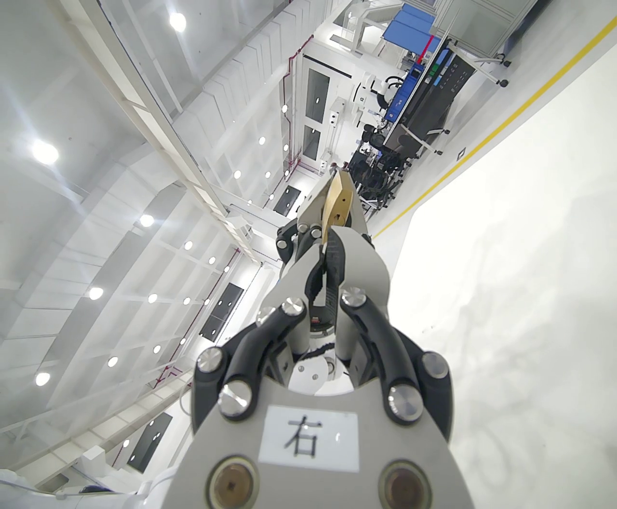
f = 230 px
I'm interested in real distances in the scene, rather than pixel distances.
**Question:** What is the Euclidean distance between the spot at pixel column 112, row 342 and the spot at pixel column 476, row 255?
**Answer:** Roughly 530.1 centimetres.

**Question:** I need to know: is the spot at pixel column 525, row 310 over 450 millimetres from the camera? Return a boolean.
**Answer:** false

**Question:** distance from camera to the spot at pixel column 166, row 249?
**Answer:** 421.6 centimetres from the camera.

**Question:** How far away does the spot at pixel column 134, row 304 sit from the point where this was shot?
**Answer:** Roughly 390.7 centimetres.

